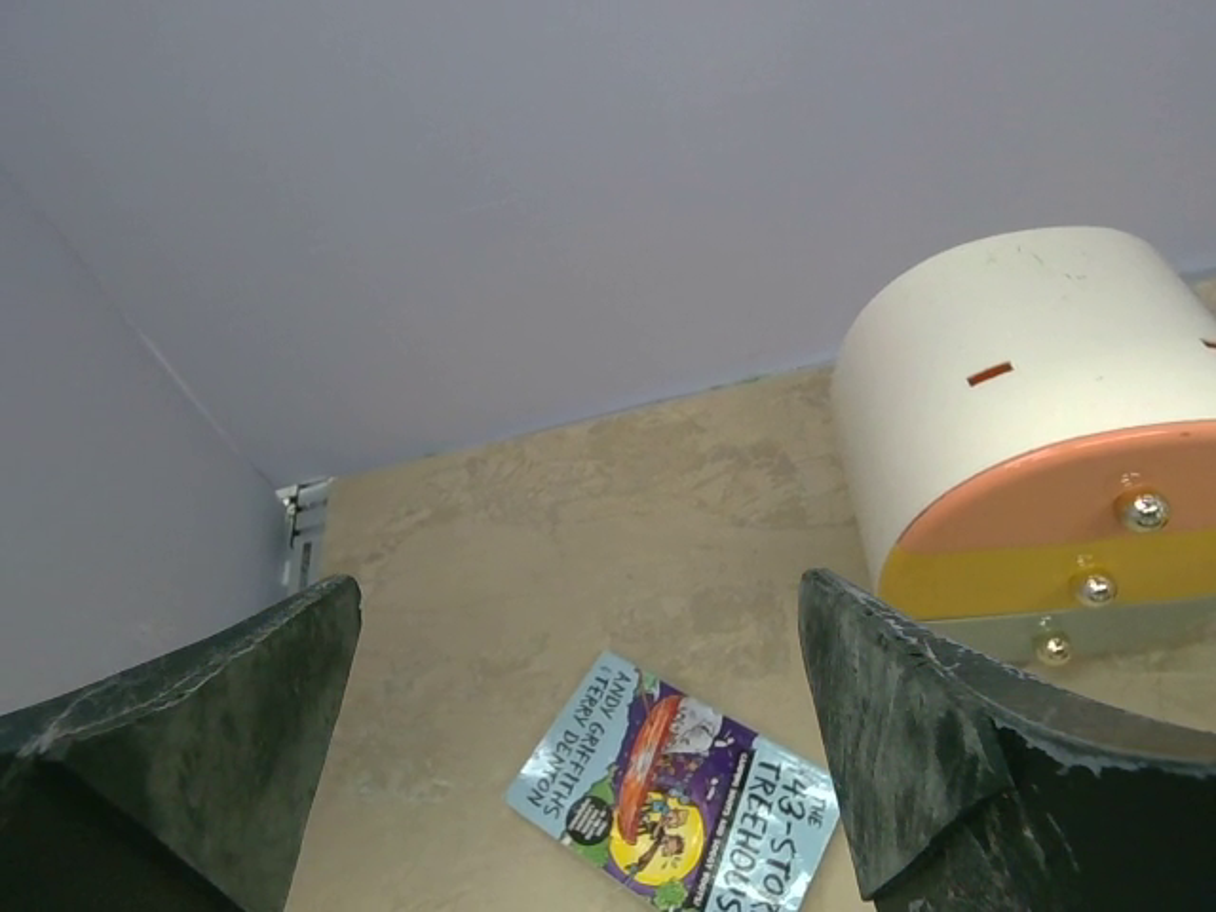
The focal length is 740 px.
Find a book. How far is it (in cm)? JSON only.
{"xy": [681, 802], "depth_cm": 48.7}
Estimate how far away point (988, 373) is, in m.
0.390
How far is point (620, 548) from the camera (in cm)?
64.4
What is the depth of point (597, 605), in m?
0.613
